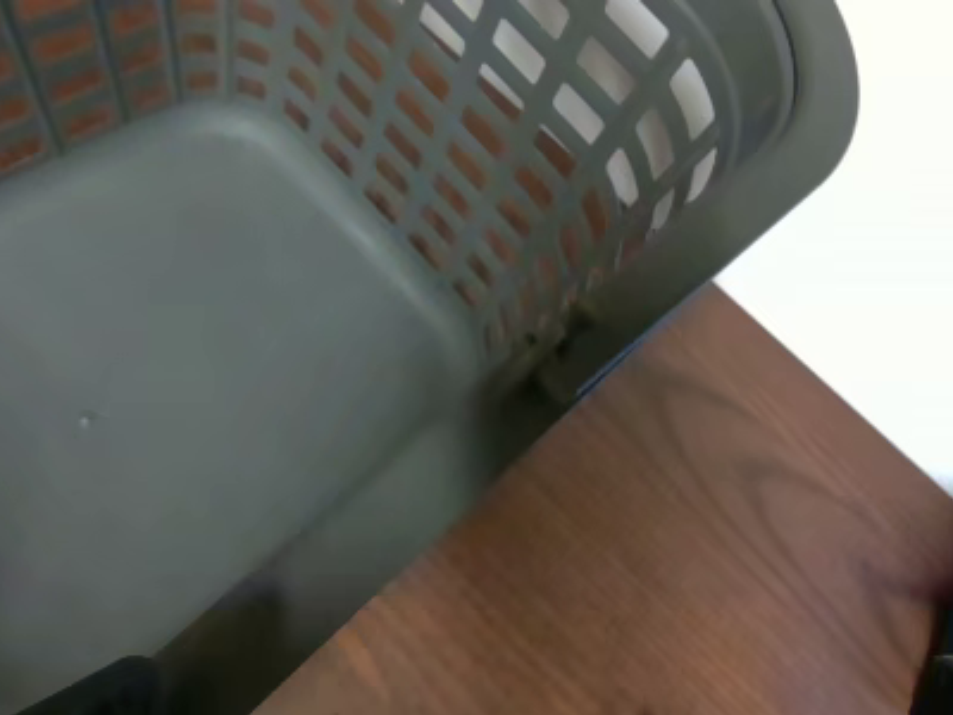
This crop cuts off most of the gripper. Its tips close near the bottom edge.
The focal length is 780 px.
remaining end effector advance to the grey basket at (156, 358)	27.1 cm
the grey basket at (156, 358) L-R distance from jaws	17.9 cm left
